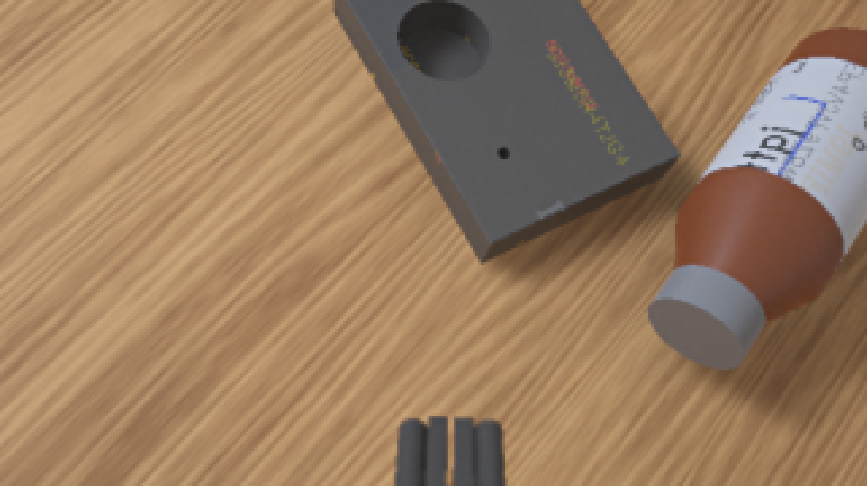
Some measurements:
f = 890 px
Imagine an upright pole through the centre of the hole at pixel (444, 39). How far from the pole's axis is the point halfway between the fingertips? 153 mm
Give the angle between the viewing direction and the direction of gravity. 24 deg
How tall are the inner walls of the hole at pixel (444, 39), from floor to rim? 14 mm
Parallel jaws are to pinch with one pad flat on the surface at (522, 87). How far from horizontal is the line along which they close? 90 deg
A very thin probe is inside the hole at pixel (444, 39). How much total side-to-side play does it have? 30 mm
